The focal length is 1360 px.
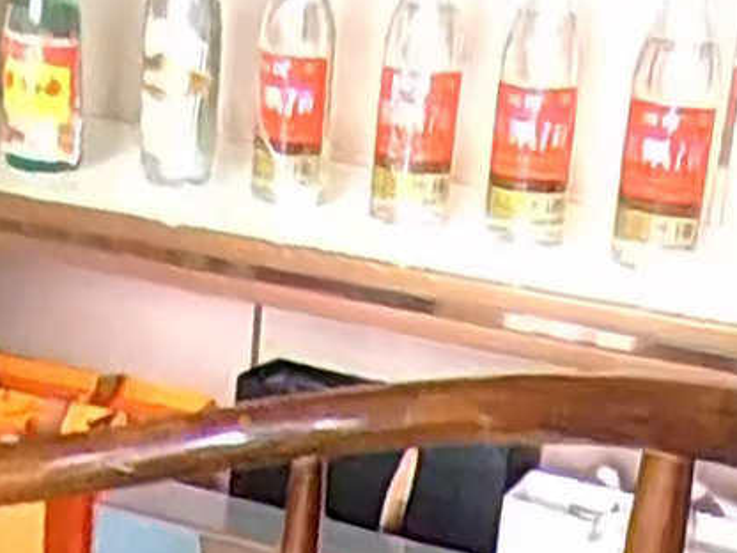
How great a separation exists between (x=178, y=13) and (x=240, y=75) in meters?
0.073

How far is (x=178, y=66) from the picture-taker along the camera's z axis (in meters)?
1.179

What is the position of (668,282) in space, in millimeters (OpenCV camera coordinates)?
(240, 5, 1084)

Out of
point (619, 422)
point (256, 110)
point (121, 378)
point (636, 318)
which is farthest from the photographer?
point (121, 378)

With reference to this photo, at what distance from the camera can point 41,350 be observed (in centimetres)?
159.4

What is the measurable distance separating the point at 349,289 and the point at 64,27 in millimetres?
379

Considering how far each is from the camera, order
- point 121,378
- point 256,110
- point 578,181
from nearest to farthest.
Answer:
point 256,110 → point 578,181 → point 121,378

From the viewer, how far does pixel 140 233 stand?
1.118 meters

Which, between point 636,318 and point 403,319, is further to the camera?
point 403,319

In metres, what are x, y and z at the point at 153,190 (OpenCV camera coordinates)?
(-0.194, -0.077, 1.237)

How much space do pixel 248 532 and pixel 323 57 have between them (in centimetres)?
45.0

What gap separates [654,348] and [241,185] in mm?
410

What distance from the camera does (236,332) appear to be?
4.638 feet

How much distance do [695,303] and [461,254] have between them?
196 mm

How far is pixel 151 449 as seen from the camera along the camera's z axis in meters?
0.731

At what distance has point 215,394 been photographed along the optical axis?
1.576 metres

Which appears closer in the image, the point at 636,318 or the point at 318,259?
the point at 636,318

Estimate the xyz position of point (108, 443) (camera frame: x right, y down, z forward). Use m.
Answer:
(-0.139, 0.090, 0.739)

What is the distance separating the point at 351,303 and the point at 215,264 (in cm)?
12.6

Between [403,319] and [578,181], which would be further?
[578,181]

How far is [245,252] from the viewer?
1.086 metres

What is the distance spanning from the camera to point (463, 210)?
112.0cm

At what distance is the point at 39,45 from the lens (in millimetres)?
1181
